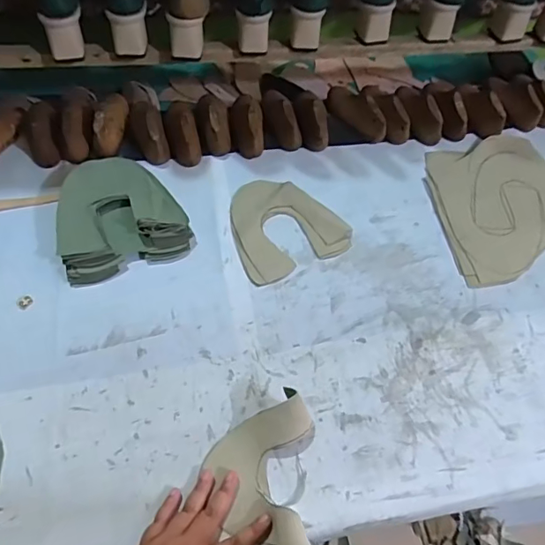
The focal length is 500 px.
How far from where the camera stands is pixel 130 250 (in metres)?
0.689

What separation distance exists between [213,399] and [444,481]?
0.904ft

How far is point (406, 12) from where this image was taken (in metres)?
1.142

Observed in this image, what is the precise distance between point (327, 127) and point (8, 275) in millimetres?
535

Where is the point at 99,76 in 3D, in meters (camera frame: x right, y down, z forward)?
(-0.377, -0.426, 1.082)

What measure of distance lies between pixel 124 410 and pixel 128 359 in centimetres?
6.4

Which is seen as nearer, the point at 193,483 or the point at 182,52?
the point at 193,483

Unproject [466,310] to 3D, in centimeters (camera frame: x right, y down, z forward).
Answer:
(26.3, 5.2, 67.2)

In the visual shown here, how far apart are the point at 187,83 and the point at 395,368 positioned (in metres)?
0.790

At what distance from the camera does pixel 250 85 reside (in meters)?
1.090

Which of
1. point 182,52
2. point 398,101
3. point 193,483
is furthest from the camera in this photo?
point 398,101

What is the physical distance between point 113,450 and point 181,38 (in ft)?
1.887

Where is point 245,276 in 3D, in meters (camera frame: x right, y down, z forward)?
(-0.037, 0.005, 0.687)

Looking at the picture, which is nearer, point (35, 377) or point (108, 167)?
point (35, 377)

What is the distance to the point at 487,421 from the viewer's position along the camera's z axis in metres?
0.595

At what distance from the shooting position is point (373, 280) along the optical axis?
2.294 ft

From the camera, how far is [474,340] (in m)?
0.650

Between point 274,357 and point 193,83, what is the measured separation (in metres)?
0.725

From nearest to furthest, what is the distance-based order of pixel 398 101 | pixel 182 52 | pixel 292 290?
1. pixel 292 290
2. pixel 182 52
3. pixel 398 101

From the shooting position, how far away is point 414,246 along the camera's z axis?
2.411 ft

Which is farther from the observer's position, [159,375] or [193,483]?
[159,375]

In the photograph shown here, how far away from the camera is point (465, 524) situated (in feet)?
3.887

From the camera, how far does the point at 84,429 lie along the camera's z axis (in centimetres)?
56.2
